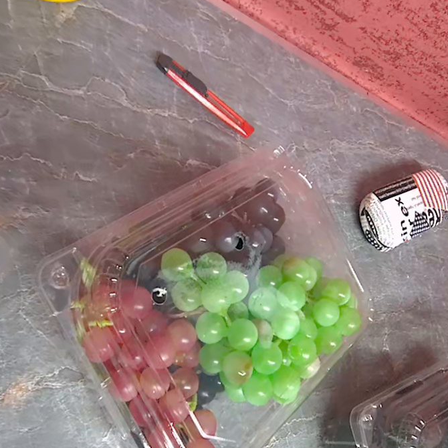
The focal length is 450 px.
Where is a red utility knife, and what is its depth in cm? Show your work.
Position in the image: (173, 69)
Edges: (157, 57), (252, 133)
Size in the image = √((252 − 157)² + (133 − 57)²) = 122 px
Real size ≈ 10.2 cm
Depth = focal length × real size ÷ size in the image = 450 × 10.2 ÷ 122 = 37.6 cm
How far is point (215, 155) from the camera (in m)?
0.390
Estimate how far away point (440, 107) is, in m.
0.594
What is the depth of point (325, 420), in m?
0.396
